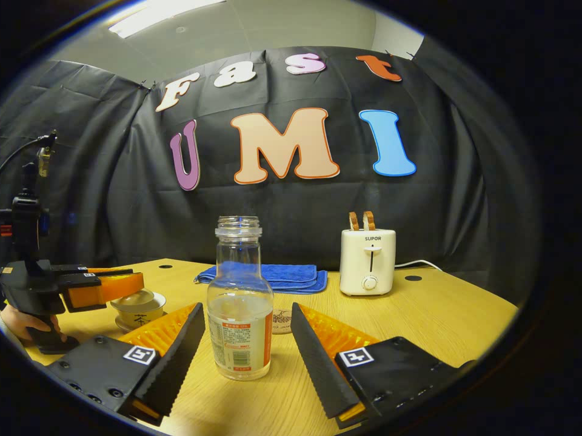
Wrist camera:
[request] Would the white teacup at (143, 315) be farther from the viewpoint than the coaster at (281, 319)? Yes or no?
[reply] no
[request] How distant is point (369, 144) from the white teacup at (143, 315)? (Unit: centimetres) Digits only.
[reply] 80.4
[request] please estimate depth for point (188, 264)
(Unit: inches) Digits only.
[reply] 27.9
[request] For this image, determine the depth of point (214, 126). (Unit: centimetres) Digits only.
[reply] 72.4
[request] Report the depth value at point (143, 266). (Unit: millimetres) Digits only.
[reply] 599
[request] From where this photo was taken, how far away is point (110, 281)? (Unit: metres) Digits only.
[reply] 0.156
